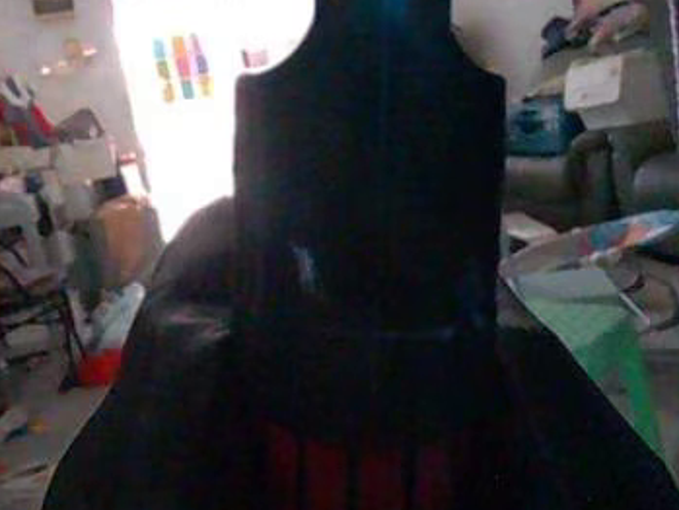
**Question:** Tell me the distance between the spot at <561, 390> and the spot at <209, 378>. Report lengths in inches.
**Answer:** 1.1 inches

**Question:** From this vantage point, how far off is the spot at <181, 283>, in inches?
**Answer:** 2.9 inches

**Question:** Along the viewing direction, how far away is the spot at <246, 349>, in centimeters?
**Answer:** 6.5 centimeters

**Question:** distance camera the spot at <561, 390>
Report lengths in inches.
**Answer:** 2.6 inches

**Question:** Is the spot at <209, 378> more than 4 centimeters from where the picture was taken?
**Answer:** yes

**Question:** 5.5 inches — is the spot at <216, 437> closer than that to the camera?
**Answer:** yes

